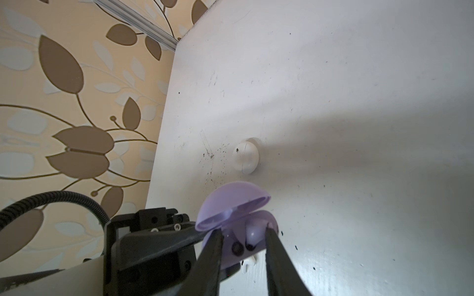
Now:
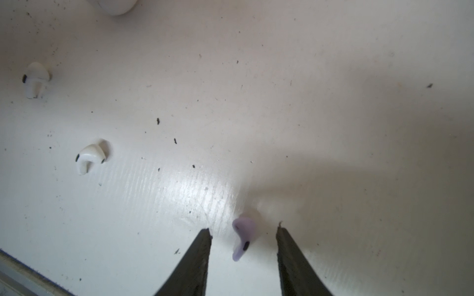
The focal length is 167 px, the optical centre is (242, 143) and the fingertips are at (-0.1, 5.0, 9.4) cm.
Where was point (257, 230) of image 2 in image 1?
out of view
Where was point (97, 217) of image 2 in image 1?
out of view
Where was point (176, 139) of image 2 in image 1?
[296, 246]
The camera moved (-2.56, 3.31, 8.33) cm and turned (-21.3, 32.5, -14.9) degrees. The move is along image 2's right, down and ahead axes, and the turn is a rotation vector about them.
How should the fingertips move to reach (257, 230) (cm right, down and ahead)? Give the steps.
Match in image 1: out of view, so can't triangulate
Estimated depth: about 12.3 cm
Right of the camera: about 1.1 cm
Down from the camera: about 6.0 cm
From the fingertips = (right, down, depth) - fingertips = (1.1, 6.0, 12.3) - (-0.1, 5.0, 9.4) = (1.2, 1.0, 2.9) cm
Between the fingers? no
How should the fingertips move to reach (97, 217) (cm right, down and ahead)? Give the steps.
Match in image 1: out of view, so can't triangulate
Estimated depth: about 14.4 cm
Right of the camera: about -12.6 cm
Down from the camera: about 6.0 cm
From the fingertips = (right, down, depth) - fingertips = (-12.6, 6.0, 14.4) - (-0.1, 5.0, 9.4) = (-12.5, 1.0, 5.0) cm
Between the fingers? no
